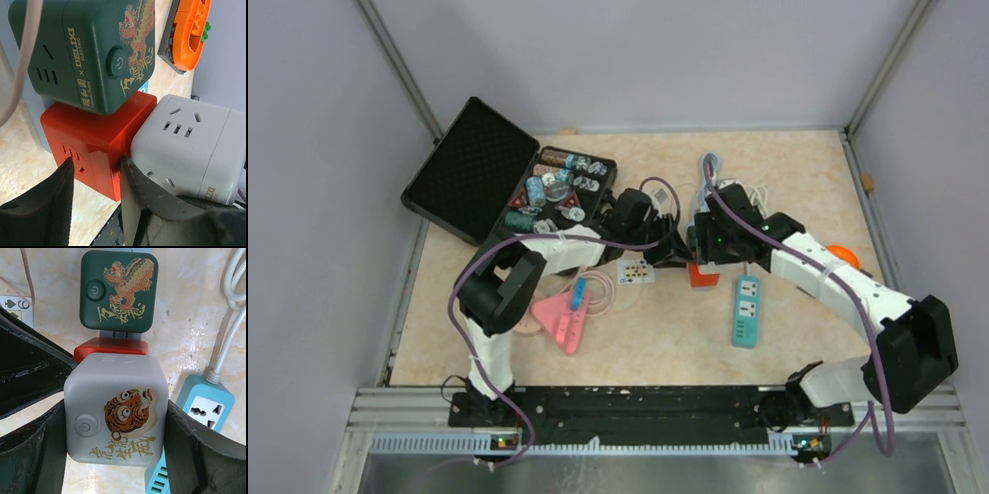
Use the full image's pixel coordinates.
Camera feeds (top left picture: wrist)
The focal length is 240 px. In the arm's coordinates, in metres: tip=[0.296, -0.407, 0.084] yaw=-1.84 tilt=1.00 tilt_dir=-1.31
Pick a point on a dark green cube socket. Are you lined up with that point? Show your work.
Dark green cube socket: at (91, 49)
Where the gripper would land if it went straight down: (97, 161)
Error right in the picture ≈ -0.020 m
Error up in the picture ≈ 0.069 m
Picture right, in the arm's axes = (cos(yaw), sin(yaw)) = (cos(-1.84), sin(-1.84)) = (-0.266, -0.964)
Picture up, in the arm's axes = (-sin(yaw), cos(yaw)) = (0.964, -0.266)
Move = error right · picture right + error up · picture up = -0.020 · (-0.266, -0.964) + 0.069 · (0.964, -0.266) = (0.072, 0.001) m
Target = tip + move = (0.296, -0.407) + (0.072, 0.001) = (0.368, -0.406) m
Length of the move = √(0.072² + 0.001²) = 0.072 m
Lined up (within 0.02 m)? 0.072 ≥ 0.02, so no
